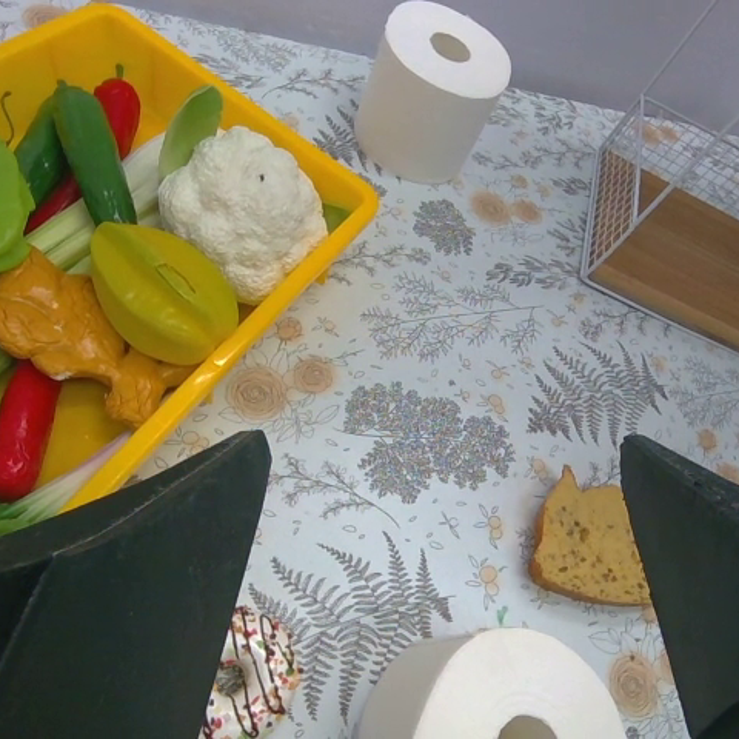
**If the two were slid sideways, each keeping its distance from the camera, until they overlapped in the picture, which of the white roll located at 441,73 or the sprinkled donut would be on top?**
The sprinkled donut.

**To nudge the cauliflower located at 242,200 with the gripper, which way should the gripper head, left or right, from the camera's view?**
Left.

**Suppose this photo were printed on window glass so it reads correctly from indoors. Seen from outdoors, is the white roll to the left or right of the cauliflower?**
Left.

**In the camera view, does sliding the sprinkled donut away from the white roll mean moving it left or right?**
Left.

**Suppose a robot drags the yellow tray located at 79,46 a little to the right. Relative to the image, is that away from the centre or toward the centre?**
Toward the centre.

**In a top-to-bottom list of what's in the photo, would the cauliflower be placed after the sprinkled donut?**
No.

